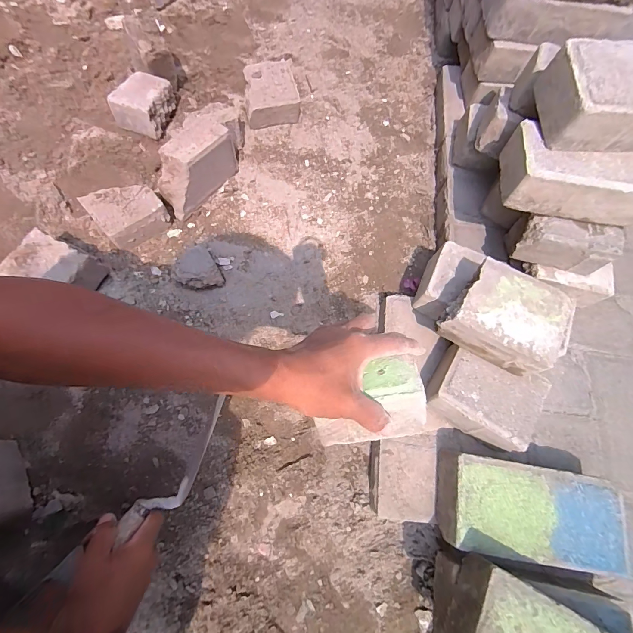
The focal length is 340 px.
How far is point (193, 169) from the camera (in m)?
0.59
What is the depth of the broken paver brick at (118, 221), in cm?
60.7
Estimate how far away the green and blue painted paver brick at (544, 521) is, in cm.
43.2
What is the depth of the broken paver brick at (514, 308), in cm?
44.1
